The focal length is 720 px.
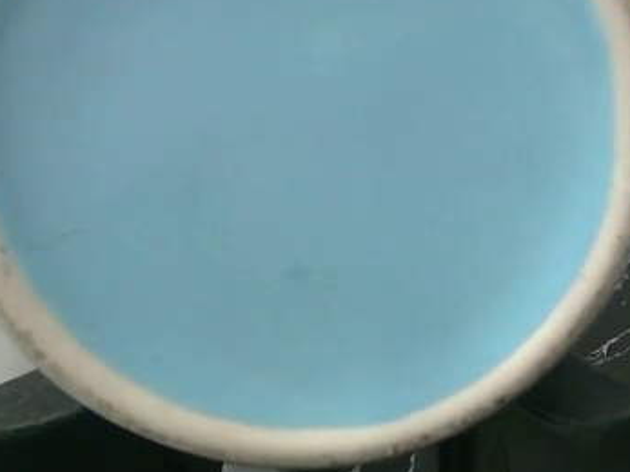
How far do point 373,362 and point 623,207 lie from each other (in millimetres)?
25

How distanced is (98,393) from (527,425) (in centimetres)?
3.7

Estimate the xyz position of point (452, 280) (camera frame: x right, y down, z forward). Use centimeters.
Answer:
(1.2, 0.4, 6.0)

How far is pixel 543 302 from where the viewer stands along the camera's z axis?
0.060 metres

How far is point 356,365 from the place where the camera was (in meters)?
0.062

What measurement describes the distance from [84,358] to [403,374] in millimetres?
27

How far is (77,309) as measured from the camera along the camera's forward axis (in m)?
0.061

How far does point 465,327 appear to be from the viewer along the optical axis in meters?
0.061

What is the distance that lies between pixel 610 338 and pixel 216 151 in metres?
0.501

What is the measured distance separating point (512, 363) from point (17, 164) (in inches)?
1.75

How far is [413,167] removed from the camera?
57 mm

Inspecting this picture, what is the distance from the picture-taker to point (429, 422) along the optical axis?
63 millimetres

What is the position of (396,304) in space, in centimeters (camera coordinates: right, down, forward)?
(0.7, 0.6, 6.1)

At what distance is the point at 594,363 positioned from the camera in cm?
49.8

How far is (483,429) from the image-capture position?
83mm

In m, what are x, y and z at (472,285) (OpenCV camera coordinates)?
(0.013, 0.004, 0.060)

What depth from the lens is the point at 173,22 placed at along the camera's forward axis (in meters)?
0.056
